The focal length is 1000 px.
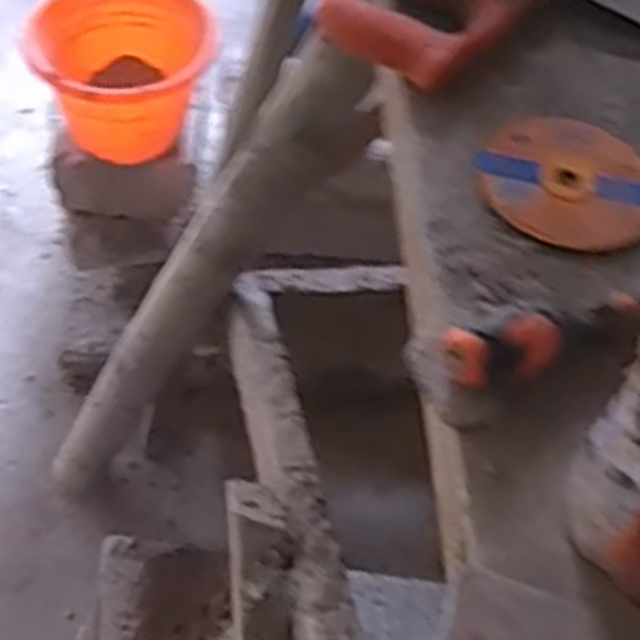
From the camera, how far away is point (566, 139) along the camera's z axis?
0.63 metres

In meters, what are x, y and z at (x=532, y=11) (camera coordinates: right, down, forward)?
(0.138, -0.205, 0.690)

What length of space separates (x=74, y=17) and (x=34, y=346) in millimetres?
557

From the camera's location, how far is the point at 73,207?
4.326 feet

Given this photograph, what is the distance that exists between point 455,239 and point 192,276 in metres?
0.54

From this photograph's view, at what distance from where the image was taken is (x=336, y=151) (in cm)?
99.7

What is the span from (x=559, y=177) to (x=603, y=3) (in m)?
0.15

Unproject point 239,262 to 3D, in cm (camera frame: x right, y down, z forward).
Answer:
(-8.9, -6.2, 106.7)

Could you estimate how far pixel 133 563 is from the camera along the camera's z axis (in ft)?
4.34

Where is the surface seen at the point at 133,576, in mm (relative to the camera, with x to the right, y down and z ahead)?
(-250, 341, 1315)

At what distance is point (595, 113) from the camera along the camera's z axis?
66.1cm

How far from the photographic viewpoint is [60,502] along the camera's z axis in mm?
1465

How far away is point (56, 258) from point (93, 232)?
1.061ft

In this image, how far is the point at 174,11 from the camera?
128.2 centimetres

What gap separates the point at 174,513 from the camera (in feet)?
5.01

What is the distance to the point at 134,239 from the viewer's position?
4.486 ft
